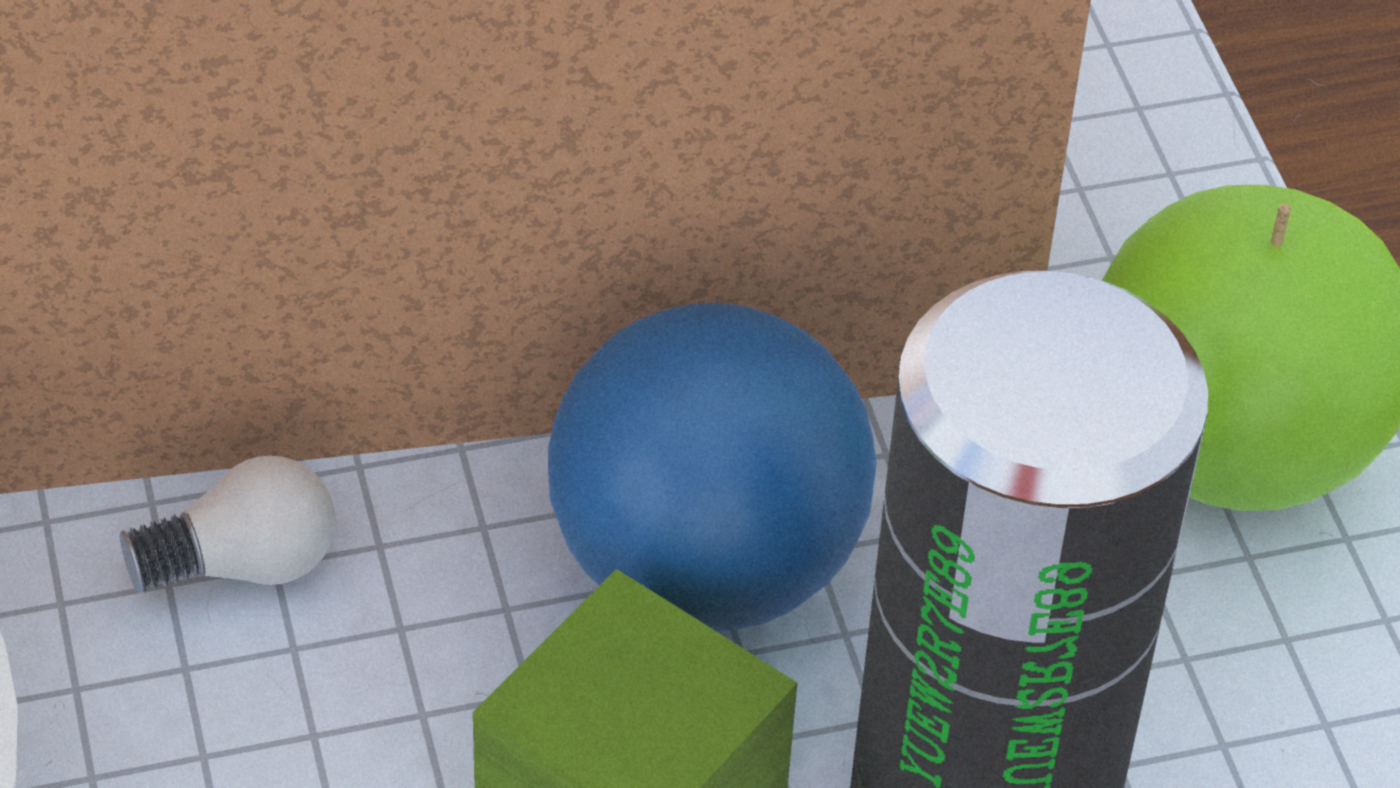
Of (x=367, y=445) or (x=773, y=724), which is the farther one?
(x=367, y=445)

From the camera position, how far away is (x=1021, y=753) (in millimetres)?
633

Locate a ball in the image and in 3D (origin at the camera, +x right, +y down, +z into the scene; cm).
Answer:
(713, 463), at (0.3, 1.3, 67.4)

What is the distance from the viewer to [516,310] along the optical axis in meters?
0.724

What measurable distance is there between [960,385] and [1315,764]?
6.29 inches

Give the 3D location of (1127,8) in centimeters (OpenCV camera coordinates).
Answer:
(10.4, -9.4, 85.0)

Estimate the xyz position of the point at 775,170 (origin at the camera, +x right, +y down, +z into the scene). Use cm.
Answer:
(1.5, -4.5, 70.5)

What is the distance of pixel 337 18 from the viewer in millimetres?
653

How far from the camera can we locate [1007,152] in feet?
2.340

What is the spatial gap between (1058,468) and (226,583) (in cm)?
21.7

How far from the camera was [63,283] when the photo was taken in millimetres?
694

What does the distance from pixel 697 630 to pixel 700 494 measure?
27 millimetres

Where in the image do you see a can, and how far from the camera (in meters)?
[1026,535], 0.586 meters

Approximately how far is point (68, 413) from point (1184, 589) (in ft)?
0.775

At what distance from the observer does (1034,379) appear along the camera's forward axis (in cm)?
59.2

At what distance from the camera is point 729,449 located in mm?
674

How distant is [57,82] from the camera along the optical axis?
2.143 feet

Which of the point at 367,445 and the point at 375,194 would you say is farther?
the point at 367,445

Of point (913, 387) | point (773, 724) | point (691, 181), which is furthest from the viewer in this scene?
point (691, 181)
